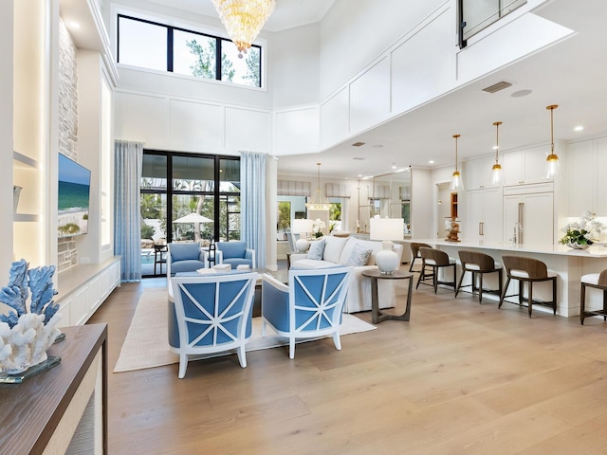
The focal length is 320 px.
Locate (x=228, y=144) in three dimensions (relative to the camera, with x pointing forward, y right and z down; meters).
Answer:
(7.63, -1.79, -1.97)

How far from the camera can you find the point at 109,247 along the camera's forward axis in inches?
232

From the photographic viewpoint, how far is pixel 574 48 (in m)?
2.84

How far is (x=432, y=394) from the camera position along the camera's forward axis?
232 cm

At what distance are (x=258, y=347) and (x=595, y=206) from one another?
6.56 m

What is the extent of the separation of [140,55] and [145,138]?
1.84 metres

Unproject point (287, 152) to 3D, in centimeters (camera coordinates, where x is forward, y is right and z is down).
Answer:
(765, -37, -180)

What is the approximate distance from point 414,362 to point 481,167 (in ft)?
21.0

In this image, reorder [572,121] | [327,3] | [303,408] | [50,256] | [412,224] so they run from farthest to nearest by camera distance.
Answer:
[412,224]
[327,3]
[572,121]
[50,256]
[303,408]

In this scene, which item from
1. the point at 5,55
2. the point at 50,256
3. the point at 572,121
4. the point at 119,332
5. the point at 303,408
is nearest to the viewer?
the point at 5,55

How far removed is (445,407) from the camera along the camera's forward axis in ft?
7.11

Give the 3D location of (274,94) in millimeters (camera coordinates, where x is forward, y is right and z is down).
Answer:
(7973, -719, -3311)

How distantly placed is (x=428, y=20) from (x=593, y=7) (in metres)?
2.30

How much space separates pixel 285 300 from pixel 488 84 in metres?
3.28

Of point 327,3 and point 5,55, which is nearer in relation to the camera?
point 5,55

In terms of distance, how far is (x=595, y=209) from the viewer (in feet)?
19.3

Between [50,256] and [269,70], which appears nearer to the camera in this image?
[50,256]

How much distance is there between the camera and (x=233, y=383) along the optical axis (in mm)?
2471

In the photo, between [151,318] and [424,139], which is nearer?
[151,318]

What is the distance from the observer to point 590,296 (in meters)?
4.36

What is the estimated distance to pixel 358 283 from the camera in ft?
14.8

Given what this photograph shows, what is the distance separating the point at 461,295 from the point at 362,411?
4094 millimetres

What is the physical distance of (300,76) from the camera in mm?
7707
